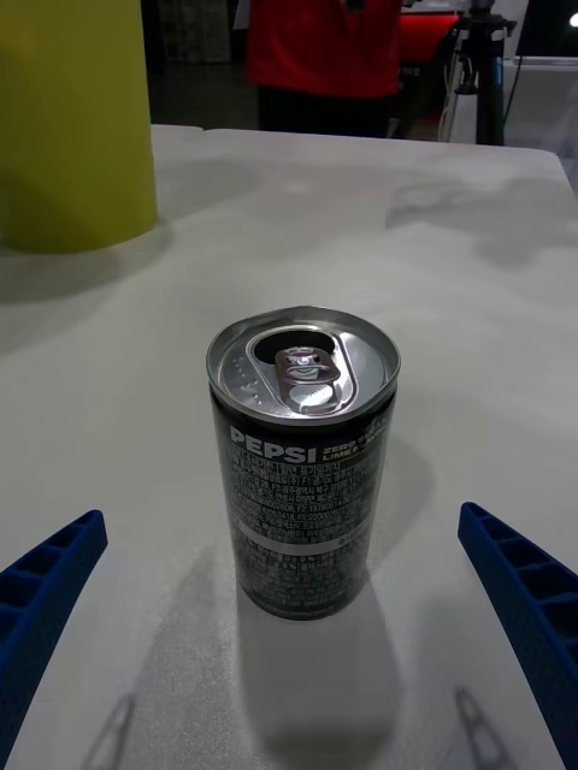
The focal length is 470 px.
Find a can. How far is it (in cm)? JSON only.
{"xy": [301, 424], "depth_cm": 11.3}
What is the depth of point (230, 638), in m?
0.172
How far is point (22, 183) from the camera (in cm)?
39.8
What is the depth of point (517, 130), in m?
2.183
